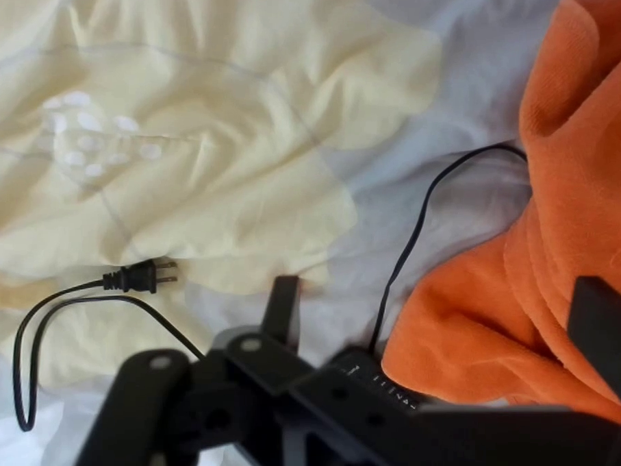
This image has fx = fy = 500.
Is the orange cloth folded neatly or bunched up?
It is bunched up.
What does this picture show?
It shows a gripper above patterned fabric with black cords, a partly hidden black device and an orange cloth on it.
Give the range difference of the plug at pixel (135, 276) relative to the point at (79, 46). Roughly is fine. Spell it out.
three inches
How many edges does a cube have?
Twelve edges
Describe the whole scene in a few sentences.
A pale yellow and grey patterned fabric, like bedding, fills the background, with bunched orange cloth on the right. A black cord with a two-prong plug lies on the left, and another thin black cord runs from a black device at the bottom to the orange cloth. Dark gripper parts cover much of the bottom edge.
